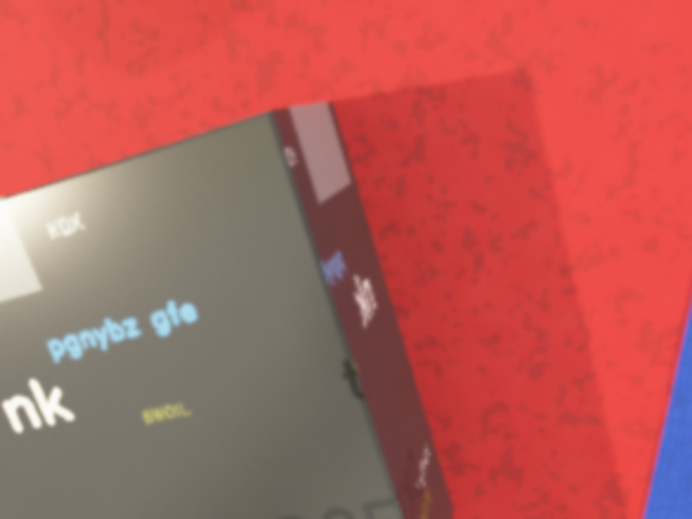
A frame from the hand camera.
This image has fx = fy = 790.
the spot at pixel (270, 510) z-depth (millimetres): 156
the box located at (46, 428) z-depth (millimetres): 162
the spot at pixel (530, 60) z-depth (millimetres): 176
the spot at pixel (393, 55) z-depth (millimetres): 182
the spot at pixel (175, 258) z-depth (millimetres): 148
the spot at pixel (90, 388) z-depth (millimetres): 158
